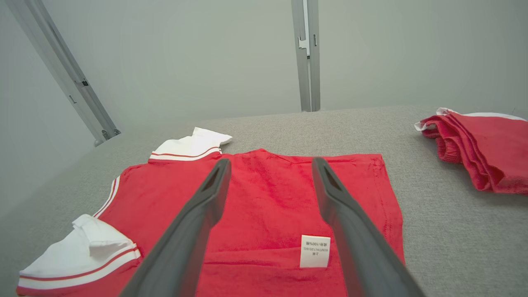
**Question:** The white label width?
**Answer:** ~2.6 cm

